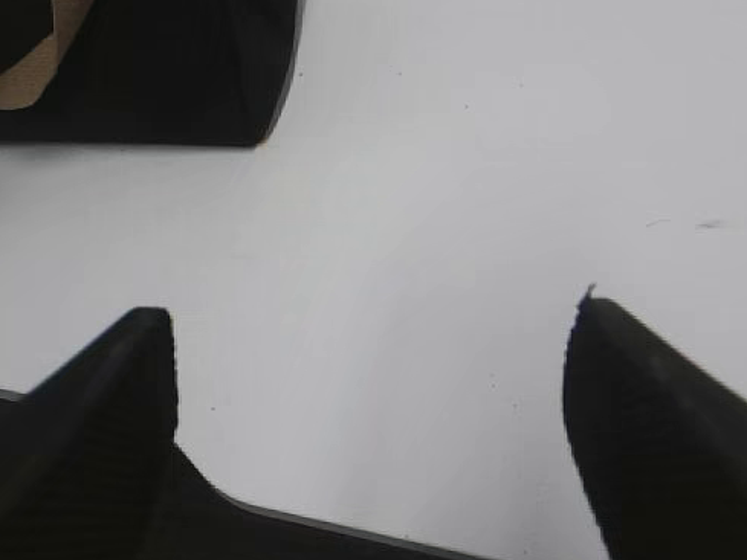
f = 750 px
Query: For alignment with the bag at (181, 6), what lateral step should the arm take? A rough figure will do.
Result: 3 inches left to line up with the bag at (181, 6).
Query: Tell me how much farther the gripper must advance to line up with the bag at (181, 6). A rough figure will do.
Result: Around 11 inches forward.
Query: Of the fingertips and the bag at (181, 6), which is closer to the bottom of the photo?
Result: The fingertips are nearer the bottom of the photo than the bag at (181, 6).
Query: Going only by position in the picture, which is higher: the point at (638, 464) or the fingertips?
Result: In the picture, the fingertips appear higher than the point at (638, 464).
